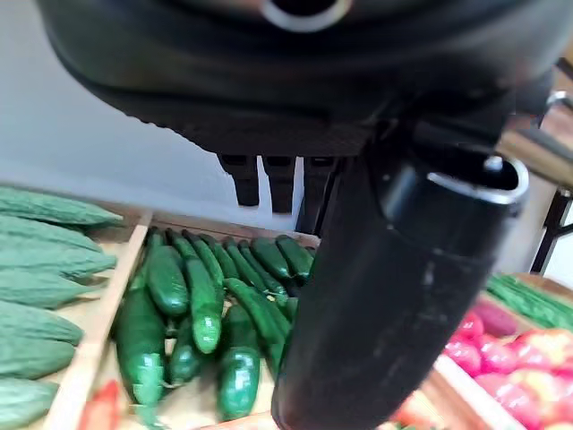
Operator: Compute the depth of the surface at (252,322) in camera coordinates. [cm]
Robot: 36.2 cm.
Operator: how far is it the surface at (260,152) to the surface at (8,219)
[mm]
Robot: 491 mm.
